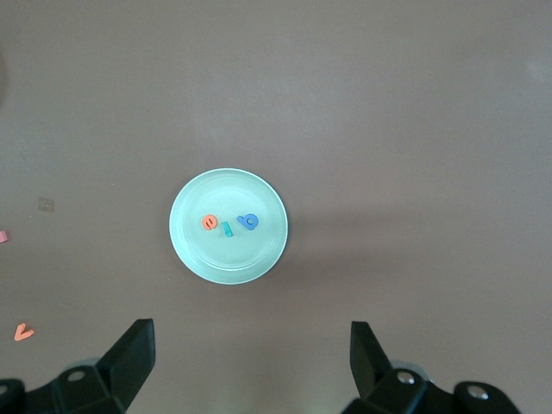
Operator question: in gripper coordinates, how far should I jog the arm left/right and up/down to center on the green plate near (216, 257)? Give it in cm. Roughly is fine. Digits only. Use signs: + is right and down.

[-9, 7]

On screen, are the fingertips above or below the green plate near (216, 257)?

below

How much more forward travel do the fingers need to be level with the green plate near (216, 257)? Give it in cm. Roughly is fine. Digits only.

42

